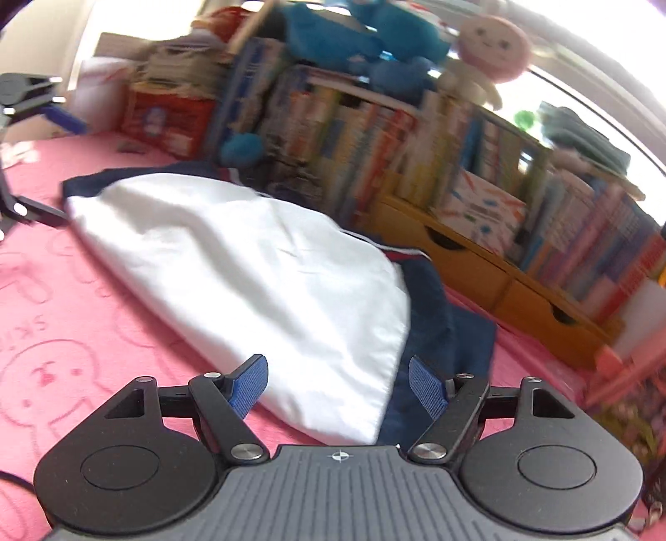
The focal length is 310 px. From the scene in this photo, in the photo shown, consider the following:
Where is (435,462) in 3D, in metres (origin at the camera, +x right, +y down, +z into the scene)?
(0.020, 0.036, 0.055)

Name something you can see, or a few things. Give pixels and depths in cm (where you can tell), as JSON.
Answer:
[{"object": "pink doll", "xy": [491, 46], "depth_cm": 39.0}, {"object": "bookshelf", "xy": [375, 137], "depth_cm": 48.2}, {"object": "pink blanket", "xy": [63, 333]}]

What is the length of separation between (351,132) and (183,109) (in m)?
0.36

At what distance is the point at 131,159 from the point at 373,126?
1.515 feet

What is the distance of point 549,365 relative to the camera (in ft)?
1.24

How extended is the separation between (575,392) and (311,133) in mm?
609

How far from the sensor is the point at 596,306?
0.42m

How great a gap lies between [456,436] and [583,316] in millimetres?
520

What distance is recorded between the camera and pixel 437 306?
0.30 metres

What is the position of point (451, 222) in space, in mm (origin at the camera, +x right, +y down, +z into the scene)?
(173, -101, 457)

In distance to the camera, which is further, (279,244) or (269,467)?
(279,244)

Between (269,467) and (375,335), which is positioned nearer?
(269,467)

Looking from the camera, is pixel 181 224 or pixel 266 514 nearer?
pixel 266 514

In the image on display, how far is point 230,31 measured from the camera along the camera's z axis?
0.45 metres

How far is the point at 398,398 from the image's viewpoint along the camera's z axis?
0.21 meters

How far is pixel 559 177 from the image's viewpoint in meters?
0.39

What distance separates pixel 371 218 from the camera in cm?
49.7

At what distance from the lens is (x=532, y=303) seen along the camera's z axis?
1.406 feet
